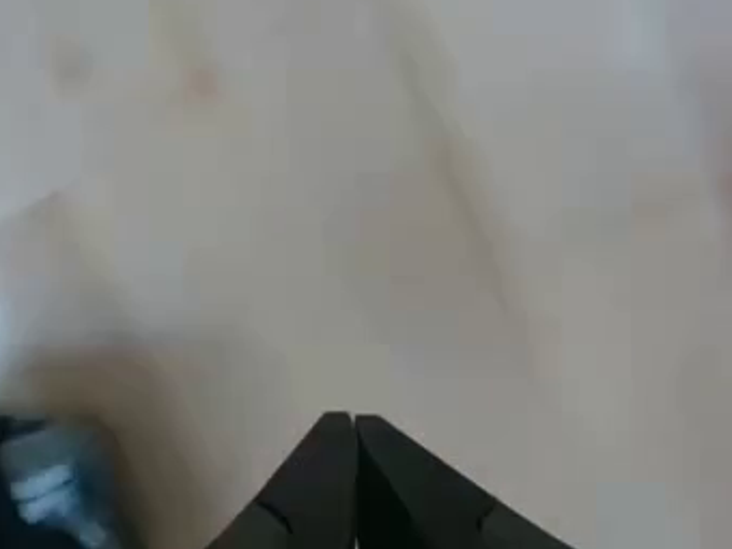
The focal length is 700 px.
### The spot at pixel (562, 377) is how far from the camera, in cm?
~15.9 centimetres

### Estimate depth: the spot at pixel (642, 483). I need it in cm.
~16.0 centimetres

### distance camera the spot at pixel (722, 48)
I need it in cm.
~14.2 centimetres

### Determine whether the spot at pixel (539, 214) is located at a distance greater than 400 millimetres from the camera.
no

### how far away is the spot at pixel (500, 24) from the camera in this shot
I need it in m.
~0.148 metres

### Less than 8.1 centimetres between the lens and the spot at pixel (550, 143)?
no

